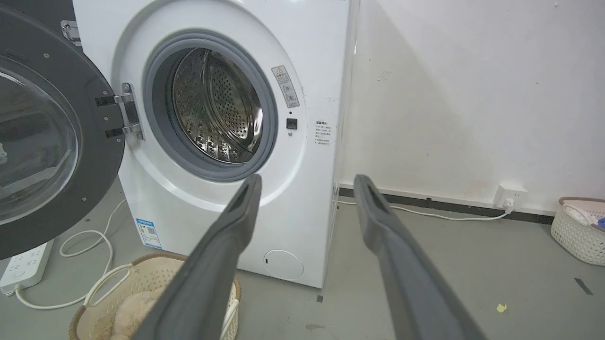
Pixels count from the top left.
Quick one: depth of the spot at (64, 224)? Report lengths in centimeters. approx. 48.6 cm
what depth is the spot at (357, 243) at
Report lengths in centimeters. approx. 84.3 cm
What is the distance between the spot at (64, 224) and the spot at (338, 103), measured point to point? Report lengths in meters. approx. 0.639 m
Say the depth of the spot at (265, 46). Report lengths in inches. approx. 16.9 in
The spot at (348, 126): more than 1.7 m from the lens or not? no
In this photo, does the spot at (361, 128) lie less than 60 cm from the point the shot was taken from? no
